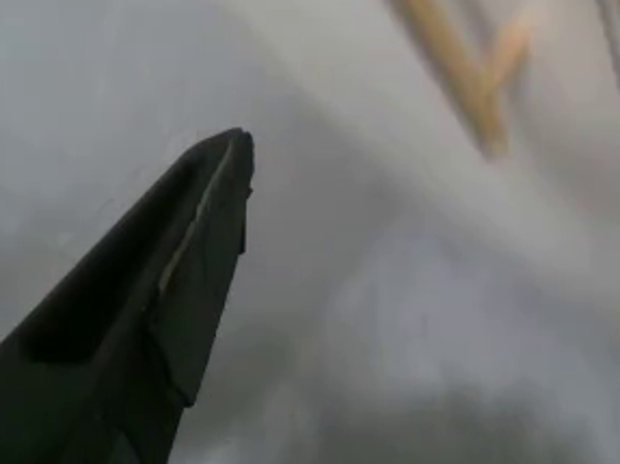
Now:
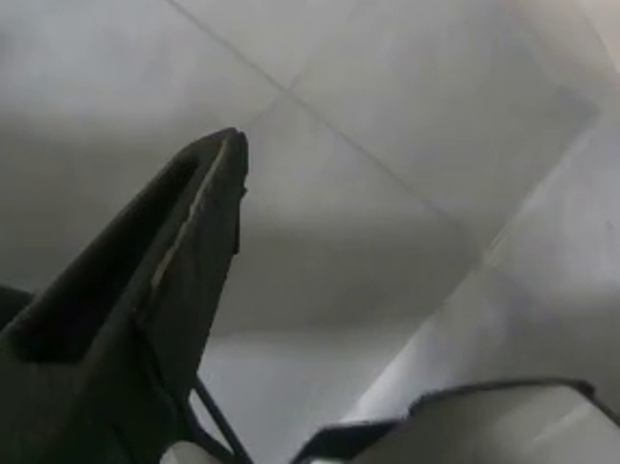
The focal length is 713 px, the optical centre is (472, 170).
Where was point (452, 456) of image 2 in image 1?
out of view
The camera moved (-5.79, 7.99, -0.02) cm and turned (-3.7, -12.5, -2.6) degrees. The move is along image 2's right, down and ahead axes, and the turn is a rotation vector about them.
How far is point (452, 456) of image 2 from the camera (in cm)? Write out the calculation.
Match in image 1: out of view, so can't triangulate
Estimated depth ≈ 80.5 cm
